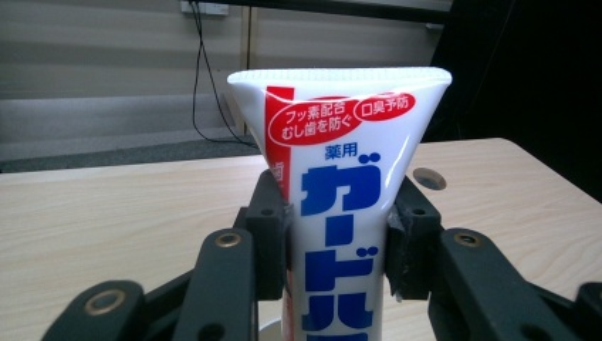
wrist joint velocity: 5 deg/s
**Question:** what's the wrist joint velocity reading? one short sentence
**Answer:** The wrist joint velocity is 5 deg/s.

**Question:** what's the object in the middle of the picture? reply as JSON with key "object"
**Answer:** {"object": "toothpaste tube"}

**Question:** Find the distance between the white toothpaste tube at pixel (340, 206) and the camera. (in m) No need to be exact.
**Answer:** 0.08

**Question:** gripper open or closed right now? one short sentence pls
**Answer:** The gripper is closed on the item between its fingers.

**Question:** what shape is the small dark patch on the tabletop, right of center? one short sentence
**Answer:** It looks like a flattened oval.

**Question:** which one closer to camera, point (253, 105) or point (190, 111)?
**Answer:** point (253, 105)

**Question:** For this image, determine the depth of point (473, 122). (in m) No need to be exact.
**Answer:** 1.36

